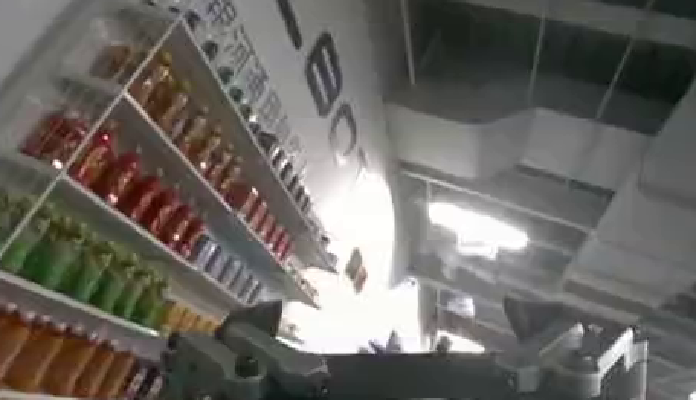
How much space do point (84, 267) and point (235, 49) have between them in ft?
4.28

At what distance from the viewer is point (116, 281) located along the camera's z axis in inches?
76.86

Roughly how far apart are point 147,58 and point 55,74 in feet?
1.05

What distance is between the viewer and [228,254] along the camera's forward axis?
295.1 centimetres

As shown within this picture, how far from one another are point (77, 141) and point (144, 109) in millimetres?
260

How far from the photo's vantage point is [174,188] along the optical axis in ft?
7.22

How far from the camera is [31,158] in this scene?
1.52m

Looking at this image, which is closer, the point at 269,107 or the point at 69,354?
the point at 69,354

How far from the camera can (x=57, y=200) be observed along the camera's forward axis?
1.67 m

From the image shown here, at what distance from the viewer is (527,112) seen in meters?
4.32

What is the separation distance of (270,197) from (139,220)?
1.08m

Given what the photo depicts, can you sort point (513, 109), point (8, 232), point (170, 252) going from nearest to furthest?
1. point (8, 232)
2. point (170, 252)
3. point (513, 109)

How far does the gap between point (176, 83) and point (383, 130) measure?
3360mm

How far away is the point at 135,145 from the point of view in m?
1.91

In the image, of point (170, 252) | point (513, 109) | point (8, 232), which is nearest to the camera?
point (8, 232)

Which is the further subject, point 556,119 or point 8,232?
point 556,119

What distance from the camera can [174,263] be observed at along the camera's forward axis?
2258mm

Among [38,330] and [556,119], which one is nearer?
[38,330]

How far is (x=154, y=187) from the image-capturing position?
6.559ft

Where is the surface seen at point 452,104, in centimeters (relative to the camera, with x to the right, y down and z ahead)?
(95.0, -86.3, 452.5)

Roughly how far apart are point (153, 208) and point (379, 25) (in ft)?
8.85

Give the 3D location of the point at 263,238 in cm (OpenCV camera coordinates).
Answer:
(-46.7, 21.5, 285.1)

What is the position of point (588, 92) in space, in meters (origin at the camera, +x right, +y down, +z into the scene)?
(1.992, -0.889, 4.055)
